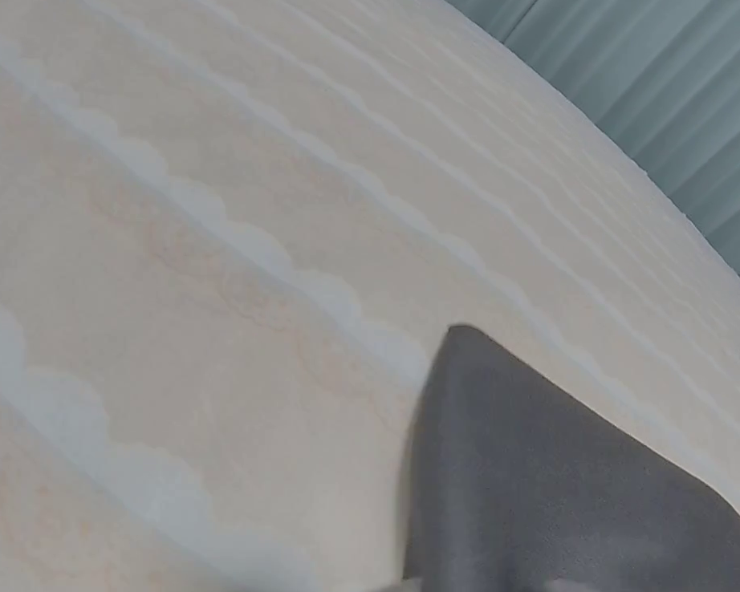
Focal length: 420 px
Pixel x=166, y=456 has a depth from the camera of 3 inches.
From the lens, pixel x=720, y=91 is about 39 inches away.
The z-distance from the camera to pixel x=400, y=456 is 4 inches.
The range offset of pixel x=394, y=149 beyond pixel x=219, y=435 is 5 inches.
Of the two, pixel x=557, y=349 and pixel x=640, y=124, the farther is pixel x=640, y=124.
